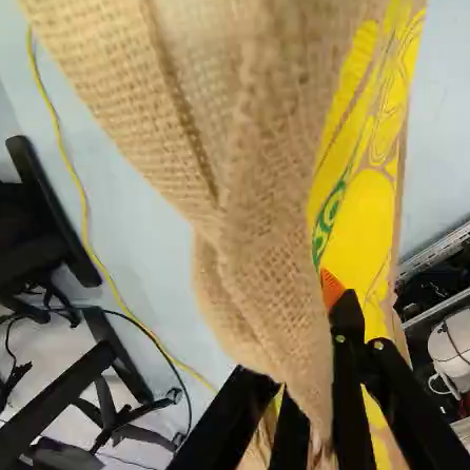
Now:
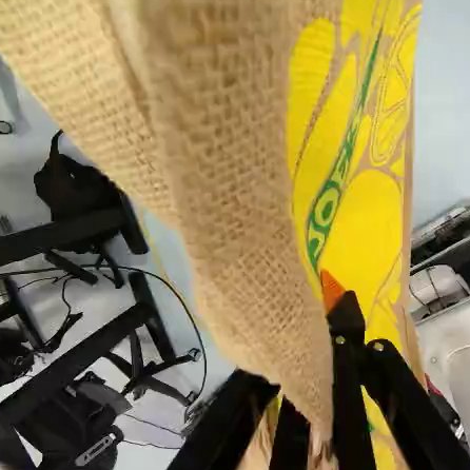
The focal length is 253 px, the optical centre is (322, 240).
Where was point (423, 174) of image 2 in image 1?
[441, 169]
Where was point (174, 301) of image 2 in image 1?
[141, 338]
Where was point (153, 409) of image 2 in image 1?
[137, 451]
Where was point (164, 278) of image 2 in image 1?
[125, 313]
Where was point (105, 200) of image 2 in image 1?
[36, 226]
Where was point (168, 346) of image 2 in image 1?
[142, 388]
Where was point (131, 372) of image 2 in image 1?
[101, 422]
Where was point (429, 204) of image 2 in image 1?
[450, 207]
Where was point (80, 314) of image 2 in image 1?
[29, 364]
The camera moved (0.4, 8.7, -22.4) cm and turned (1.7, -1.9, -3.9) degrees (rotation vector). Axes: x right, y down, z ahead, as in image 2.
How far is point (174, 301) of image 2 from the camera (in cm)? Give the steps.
In image 1: (141, 338)
Lens distortion: small
With the camera's turn undone = (141, 338) rotated by (-1.7, 1.9, 3.9) degrees = (145, 332)
Shift in y = 332 − 301 = 31 px
Pixels from centre = 332 − 240 = 92 px
Depth = (focal length × move down − pixels from centre × move ahead) / shift = (253 × 8.7 − 92 × (-22.4)) / 31 = (2201.1 − (-2060.8)) / 31 = 4261.9 / 31 = 137.5 cm
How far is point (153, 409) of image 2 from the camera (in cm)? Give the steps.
In image 1: (137, 451)
Lens distortion: too large to triangulate
Estimated depth ≈ 175.3 cm
